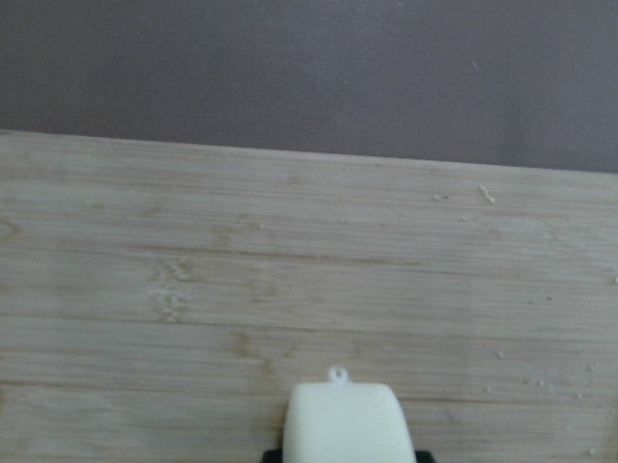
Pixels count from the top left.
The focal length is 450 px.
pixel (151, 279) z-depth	6.0 inches
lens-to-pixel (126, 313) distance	5.9 inches
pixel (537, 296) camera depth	6.4 inches
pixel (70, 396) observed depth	5.8 inches
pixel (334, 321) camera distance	6.1 inches
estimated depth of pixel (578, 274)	6.5 inches
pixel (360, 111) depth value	7.2 inches
